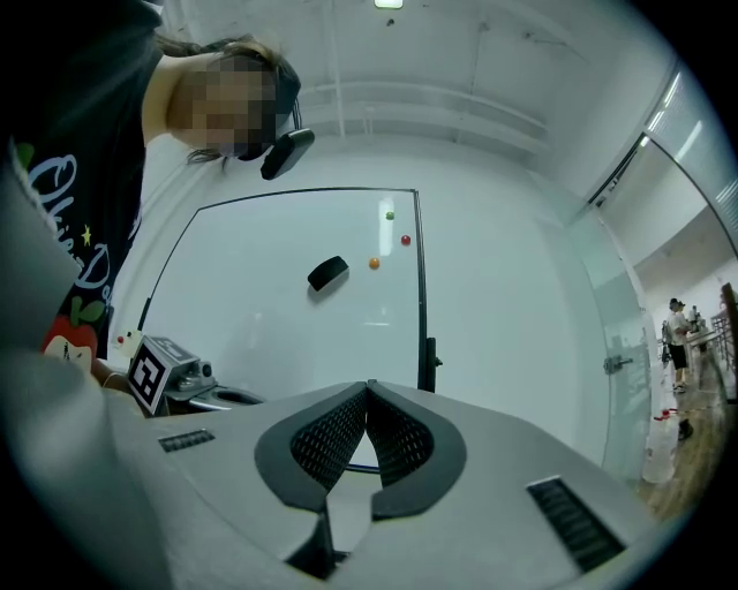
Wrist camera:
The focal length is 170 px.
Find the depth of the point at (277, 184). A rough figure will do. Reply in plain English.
Close to 1.12 m.
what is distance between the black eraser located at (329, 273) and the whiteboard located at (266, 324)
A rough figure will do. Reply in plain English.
Around 0.22 m, point to point.
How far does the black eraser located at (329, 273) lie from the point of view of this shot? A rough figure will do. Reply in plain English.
Looks like 0.43 m.
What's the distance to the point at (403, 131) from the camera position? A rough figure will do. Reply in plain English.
Estimated at 1.52 m.
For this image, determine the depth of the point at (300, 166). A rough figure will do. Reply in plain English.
1.23 m.
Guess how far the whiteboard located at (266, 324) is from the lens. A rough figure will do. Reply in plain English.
0.42 m, roughly.
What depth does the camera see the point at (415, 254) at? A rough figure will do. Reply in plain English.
About 0.49 m from the camera.
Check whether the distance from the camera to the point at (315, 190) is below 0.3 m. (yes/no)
No.
